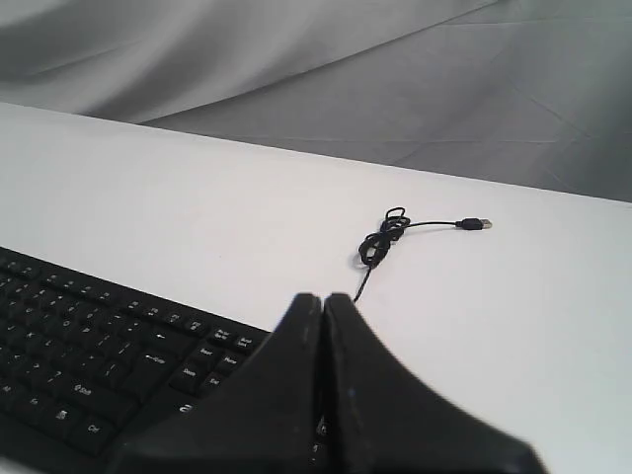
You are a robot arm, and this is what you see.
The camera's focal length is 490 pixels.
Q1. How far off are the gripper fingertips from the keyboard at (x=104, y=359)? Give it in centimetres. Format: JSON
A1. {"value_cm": 26.7}

